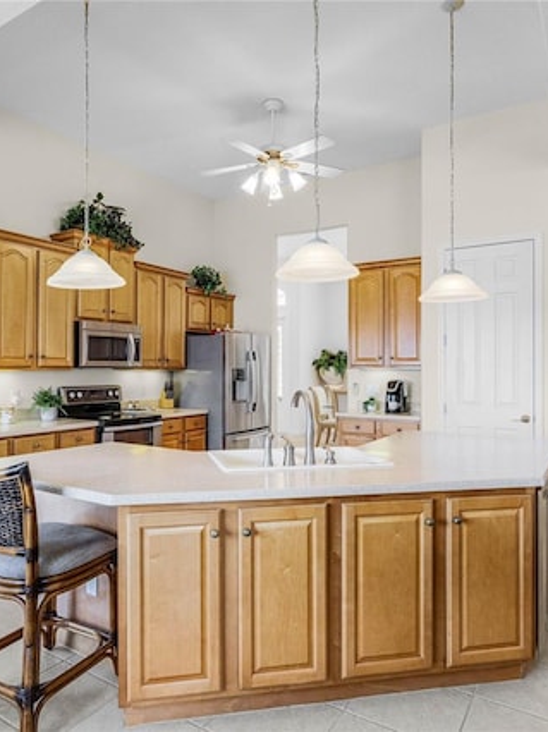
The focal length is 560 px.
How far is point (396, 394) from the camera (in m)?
5.555
